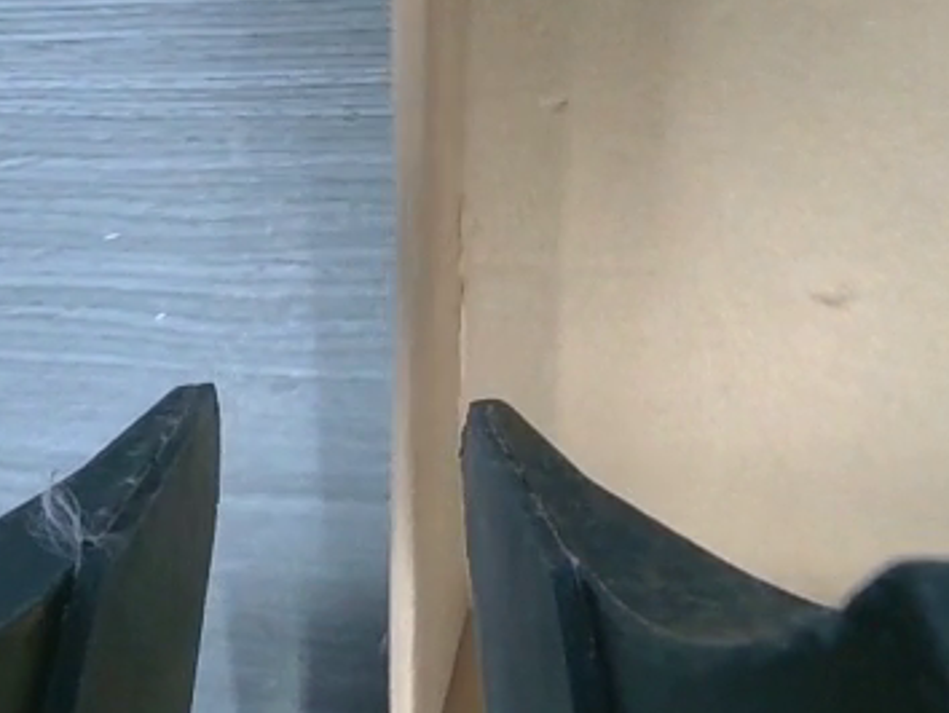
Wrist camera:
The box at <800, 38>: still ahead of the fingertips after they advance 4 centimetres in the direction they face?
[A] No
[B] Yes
B
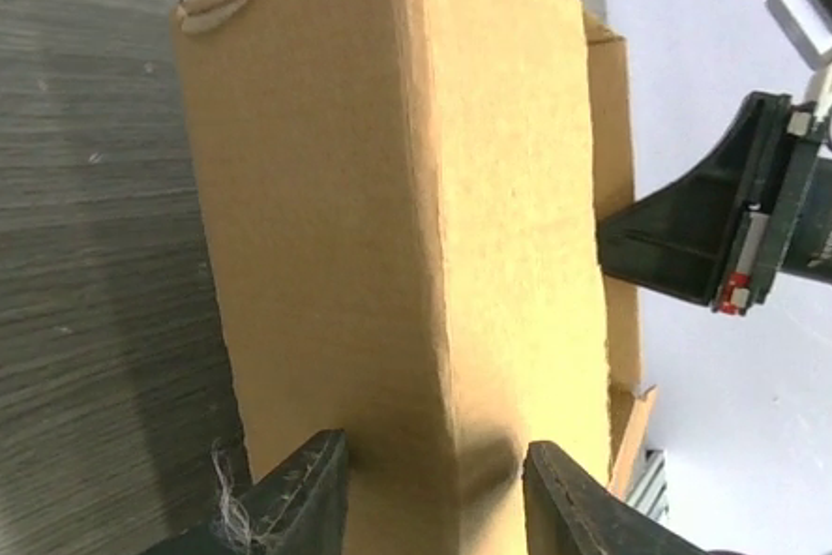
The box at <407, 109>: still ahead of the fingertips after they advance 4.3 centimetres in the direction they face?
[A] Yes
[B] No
B
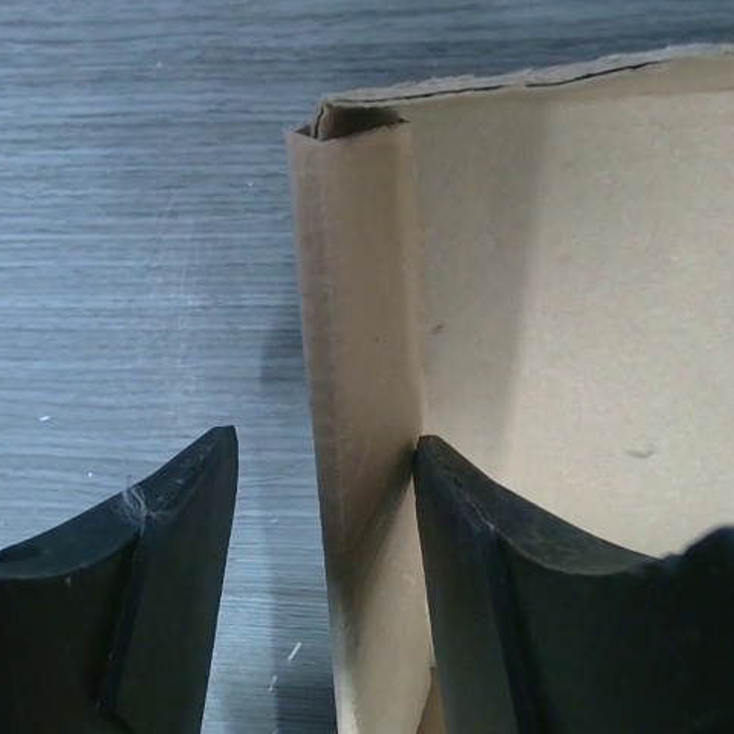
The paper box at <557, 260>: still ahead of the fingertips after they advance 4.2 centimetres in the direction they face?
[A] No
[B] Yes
A
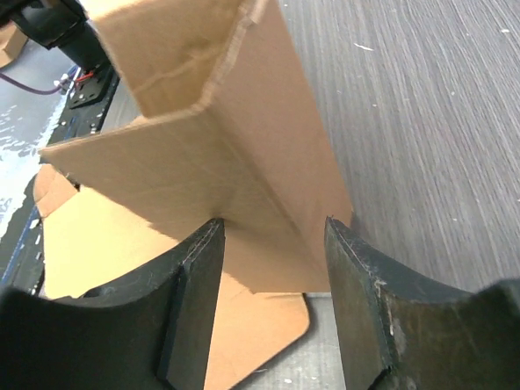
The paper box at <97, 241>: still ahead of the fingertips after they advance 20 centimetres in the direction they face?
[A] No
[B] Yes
A
